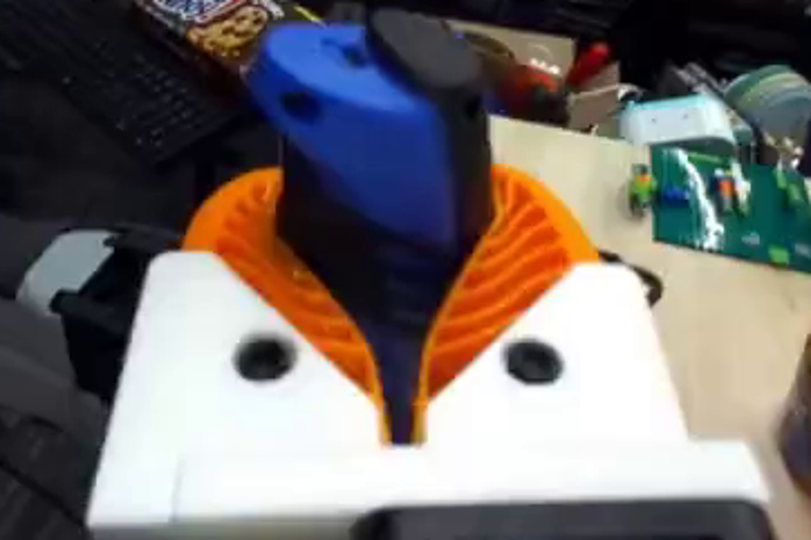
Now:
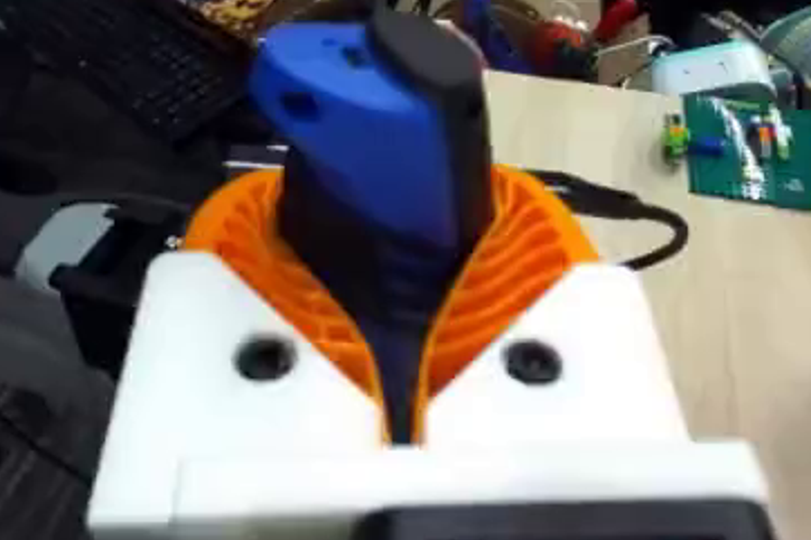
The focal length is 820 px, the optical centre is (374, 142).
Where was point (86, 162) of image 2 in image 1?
[51, 172]
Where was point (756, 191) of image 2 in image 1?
[716, 242]
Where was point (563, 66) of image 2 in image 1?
[536, 109]
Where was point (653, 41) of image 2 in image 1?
[622, 89]
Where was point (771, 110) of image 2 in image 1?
[732, 165]
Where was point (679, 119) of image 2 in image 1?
[646, 169]
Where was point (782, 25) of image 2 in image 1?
[744, 82]
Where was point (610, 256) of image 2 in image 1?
hidden
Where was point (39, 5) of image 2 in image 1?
[24, 19]
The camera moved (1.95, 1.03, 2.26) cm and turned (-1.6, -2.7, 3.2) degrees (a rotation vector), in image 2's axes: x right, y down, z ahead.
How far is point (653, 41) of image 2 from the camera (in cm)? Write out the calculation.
In image 1: (622, 89)
Lens distortion: small
Corrected for the turn = (622, 89) rotated by (1.6, 2.7, -3.2) degrees = (661, 50)
Shift in y = 50 − 41 = 9 px, too small to triangulate
Estimated depth ≈ 110.8 cm
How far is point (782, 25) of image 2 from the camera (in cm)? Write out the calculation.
In image 1: (744, 82)
Lens distortion: small
Corrected for the turn = (744, 82) rotated by (1.6, 2.7, -3.2) degrees = (788, 35)
Shift in y = 35 − 25 = 10 px
Pixels from centre = 35 − 142 = -107 px
Depth = (focal length × move down − pixels from centre × move ahead) / shift = (820 × 1.03 − (-107) × 2.26) / 10 = (844.6 − (-241.82)) / 10 = 1086.42 / 10 = 108.6 cm
